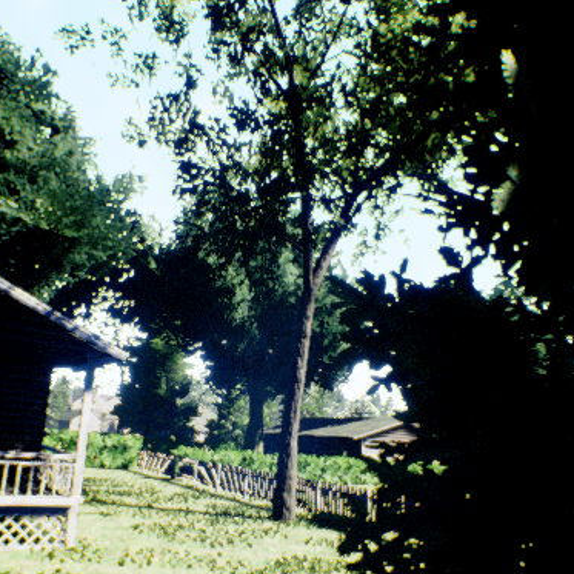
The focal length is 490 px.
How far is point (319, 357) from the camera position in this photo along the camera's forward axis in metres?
43.9

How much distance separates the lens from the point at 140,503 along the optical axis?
56.2ft

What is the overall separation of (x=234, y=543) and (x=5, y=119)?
96.4 feet

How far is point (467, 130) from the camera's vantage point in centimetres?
688

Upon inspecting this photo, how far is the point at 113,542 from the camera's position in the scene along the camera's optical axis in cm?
1086

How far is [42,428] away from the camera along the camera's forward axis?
1464 cm

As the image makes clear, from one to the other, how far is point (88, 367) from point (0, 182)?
23045 mm

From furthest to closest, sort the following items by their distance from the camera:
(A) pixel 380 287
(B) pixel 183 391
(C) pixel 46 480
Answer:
(B) pixel 183 391 > (C) pixel 46 480 > (A) pixel 380 287

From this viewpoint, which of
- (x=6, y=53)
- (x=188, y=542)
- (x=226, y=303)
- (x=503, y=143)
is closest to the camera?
(x=503, y=143)

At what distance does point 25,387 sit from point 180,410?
5436 cm

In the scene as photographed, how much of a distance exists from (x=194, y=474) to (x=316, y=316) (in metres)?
19.2

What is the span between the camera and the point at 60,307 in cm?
4645

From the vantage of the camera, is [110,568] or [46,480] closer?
[110,568]

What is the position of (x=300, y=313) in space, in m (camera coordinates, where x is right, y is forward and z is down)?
(0.49, 18.37, 1.03)

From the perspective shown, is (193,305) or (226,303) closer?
(226,303)

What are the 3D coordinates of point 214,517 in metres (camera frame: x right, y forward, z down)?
(-2.41, 15.35, 7.69)

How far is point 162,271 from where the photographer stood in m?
46.9

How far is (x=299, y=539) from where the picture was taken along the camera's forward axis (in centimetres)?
1322

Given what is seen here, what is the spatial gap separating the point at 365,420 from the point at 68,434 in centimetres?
2818

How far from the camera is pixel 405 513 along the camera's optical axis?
416 centimetres

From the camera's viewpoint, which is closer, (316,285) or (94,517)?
(94,517)

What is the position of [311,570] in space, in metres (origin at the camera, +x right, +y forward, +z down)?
(0.54, 9.77, 6.04)

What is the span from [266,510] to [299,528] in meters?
3.65
